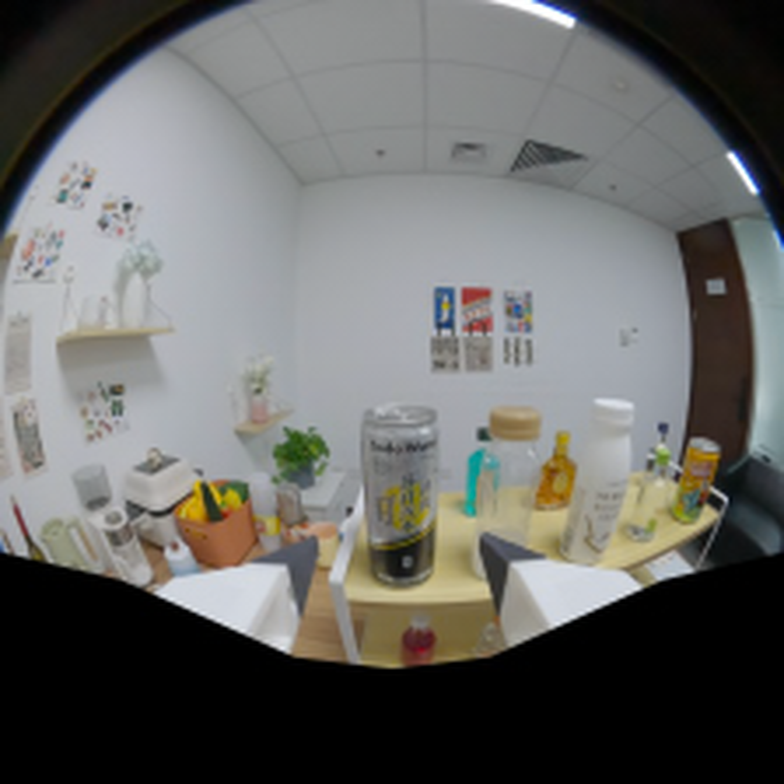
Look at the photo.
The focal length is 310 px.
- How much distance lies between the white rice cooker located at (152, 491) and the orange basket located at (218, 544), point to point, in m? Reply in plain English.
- The direct distance between the white rice cooker located at (152, 491) and the orange basket located at (218, 544) works out to 0.222 m.
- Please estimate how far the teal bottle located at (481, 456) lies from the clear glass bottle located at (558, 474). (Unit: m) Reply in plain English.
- Straight-line distance, the teal bottle located at (481, 456) to the clear glass bottle located at (558, 474): 0.099 m.
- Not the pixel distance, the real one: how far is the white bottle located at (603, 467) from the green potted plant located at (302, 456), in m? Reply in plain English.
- The 3D distance between the white bottle located at (603, 467) and the green potted plant located at (302, 456) comes to 1.360 m.
